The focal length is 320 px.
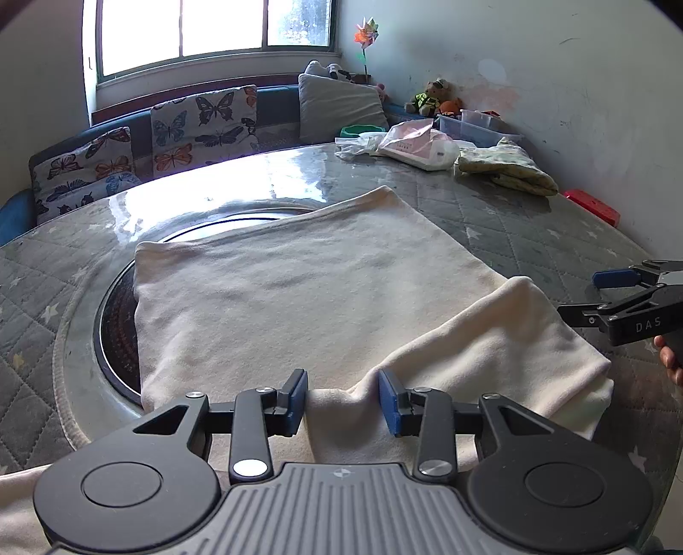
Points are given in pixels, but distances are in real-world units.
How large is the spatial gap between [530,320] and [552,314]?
0.070 feet

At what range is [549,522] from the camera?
37 mm

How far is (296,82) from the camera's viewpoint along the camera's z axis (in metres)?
1.93

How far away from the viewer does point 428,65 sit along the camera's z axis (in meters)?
1.65

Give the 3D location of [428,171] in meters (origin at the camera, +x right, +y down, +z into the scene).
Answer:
(0.138, -0.210, 0.477)

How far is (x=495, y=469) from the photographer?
0.06 metres

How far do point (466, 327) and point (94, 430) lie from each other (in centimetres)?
24.4

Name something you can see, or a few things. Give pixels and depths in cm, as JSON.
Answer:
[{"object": "folded yellow-green cloth", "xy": [508, 171], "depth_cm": 45.2}, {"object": "cream garment", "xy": [299, 290], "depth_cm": 23.9}, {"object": "pink-white bag", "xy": [418, 145], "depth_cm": 45.9}]

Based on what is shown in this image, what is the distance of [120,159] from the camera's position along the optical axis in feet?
3.95

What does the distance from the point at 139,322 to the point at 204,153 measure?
156.5 cm

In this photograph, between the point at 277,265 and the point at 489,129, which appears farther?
the point at 489,129

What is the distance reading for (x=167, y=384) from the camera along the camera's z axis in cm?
15.8

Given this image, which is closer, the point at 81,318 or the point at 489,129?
the point at 81,318

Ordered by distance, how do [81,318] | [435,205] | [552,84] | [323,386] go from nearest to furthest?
[323,386]
[81,318]
[435,205]
[552,84]

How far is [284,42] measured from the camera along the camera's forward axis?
6.684 ft

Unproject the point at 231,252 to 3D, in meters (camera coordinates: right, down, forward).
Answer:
(-0.103, -0.044, 0.275)

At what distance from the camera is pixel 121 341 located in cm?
19.3

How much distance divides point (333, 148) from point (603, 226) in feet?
1.71
